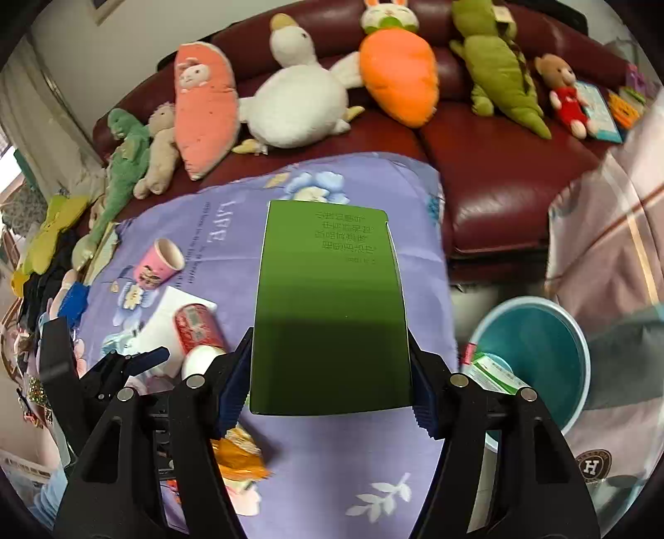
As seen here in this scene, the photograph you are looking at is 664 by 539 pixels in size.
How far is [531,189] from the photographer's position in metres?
0.40

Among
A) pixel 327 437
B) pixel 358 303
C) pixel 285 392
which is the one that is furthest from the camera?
pixel 327 437

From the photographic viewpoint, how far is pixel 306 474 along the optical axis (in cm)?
20.5

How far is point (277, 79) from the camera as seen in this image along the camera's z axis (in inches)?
21.27

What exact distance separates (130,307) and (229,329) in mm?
282

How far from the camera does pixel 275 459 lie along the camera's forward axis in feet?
0.72

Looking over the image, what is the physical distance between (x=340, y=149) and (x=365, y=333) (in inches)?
22.17

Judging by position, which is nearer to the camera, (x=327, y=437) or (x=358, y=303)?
(x=358, y=303)

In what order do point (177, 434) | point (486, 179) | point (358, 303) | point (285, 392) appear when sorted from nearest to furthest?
1. point (177, 434)
2. point (285, 392)
3. point (358, 303)
4. point (486, 179)

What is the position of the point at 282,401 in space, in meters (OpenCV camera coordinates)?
(-0.016, 0.048, 0.082)

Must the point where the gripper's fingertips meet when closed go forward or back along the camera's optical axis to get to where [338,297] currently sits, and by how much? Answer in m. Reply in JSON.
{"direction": "back", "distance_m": 0.024}

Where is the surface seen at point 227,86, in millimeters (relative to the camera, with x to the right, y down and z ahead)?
(-355, -637, 678)

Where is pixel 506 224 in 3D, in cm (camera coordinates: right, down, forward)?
(36.1, -8.6, 41.9)

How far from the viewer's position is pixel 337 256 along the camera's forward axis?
11.5 cm

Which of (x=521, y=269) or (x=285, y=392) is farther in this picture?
(x=521, y=269)

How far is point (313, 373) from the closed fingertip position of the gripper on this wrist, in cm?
4.2

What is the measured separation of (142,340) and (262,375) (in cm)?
38.3

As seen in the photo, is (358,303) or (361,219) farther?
(361,219)

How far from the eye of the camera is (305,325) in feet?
0.32

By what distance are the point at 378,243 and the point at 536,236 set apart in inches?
20.09

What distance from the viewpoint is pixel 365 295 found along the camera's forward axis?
4.21 inches

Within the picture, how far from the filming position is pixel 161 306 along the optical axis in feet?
1.25

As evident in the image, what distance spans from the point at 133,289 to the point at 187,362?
13.46 inches

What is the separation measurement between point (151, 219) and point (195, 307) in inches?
16.44

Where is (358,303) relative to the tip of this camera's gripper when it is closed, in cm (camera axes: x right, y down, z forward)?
(1.1, -2.1, -2.5)

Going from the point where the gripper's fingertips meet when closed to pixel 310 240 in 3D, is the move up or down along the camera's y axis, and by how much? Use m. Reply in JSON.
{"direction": "up", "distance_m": 0.049}

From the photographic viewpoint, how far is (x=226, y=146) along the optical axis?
73.9 centimetres
